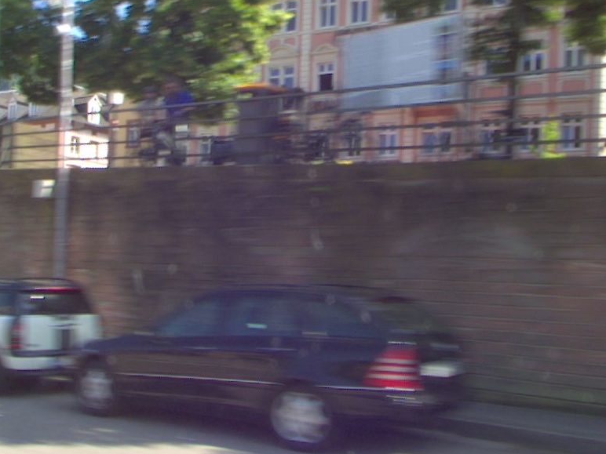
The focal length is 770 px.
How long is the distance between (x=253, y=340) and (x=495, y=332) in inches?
128

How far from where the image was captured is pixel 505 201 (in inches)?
355

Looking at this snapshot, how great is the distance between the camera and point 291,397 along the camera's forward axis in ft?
22.4

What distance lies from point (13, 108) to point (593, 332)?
6551cm

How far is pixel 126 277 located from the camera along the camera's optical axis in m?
12.6

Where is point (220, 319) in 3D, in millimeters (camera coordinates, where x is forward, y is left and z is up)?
(7506, 811, -881)

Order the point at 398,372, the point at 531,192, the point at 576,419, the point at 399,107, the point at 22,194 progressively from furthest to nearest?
the point at 22,194, the point at 399,107, the point at 531,192, the point at 576,419, the point at 398,372

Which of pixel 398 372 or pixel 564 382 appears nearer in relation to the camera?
pixel 398 372

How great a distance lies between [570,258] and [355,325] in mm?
2699

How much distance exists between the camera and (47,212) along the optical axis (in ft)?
45.7

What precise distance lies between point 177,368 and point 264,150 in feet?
16.1

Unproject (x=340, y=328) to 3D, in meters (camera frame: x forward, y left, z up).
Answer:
(7.10, -0.34, -0.90)

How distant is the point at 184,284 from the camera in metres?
11.8

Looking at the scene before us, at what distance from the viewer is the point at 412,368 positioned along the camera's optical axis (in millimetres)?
6482

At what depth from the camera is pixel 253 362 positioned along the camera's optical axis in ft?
22.9

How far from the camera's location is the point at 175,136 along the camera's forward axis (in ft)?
43.0

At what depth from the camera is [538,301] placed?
8.70m

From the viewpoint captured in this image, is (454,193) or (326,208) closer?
(454,193)

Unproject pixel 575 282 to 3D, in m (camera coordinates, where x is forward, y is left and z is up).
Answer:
(8.50, -2.92, -0.59)

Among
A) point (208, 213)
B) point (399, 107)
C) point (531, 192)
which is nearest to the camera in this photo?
point (531, 192)

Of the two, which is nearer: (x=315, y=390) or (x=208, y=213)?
(x=315, y=390)

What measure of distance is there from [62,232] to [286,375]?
302 inches

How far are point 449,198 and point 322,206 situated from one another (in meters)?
1.86
